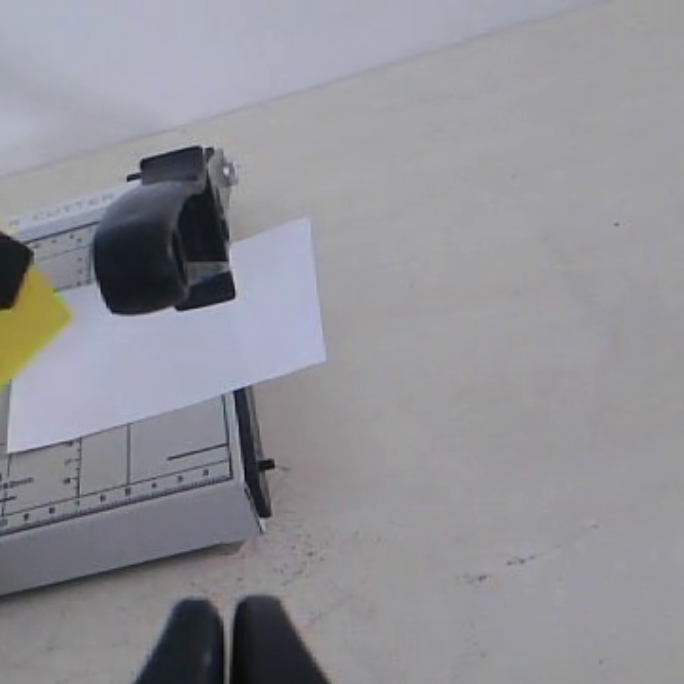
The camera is eleven inches above the table.
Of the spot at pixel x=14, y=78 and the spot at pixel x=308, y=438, the spot at pixel x=14, y=78 is higher.
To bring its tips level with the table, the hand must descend seven inches.
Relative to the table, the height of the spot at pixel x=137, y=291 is seven inches.
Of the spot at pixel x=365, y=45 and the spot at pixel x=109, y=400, the spot at pixel x=365, y=45 is lower.
